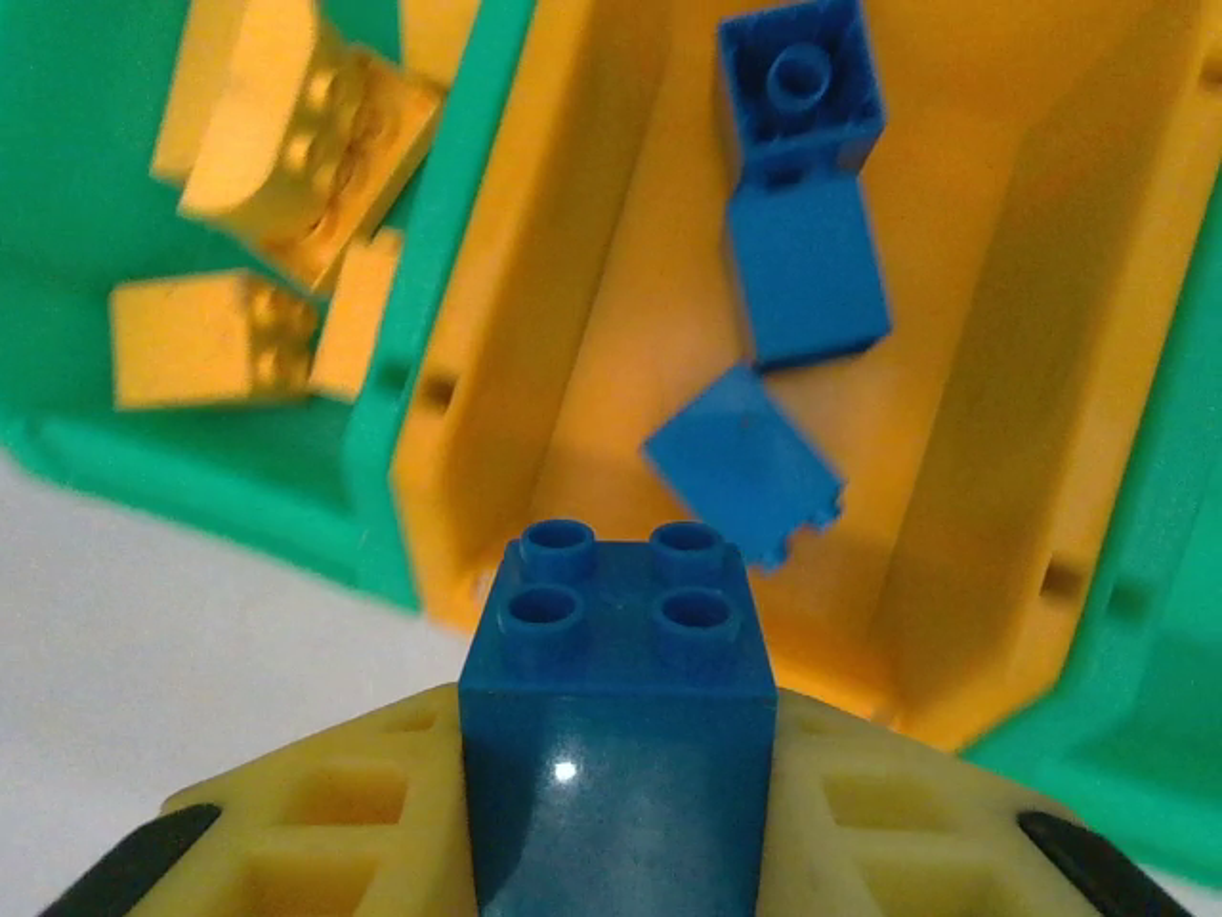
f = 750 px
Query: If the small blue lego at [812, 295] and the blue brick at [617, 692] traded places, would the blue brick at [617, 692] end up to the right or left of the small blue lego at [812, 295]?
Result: right
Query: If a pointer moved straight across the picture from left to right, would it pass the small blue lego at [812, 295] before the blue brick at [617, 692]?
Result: no
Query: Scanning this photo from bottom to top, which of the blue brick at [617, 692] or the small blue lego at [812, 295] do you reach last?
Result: the small blue lego
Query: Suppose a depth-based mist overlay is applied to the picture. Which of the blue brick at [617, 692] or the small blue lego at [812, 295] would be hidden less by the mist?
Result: the blue brick
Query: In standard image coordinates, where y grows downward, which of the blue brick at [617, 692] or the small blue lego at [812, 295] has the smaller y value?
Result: the small blue lego
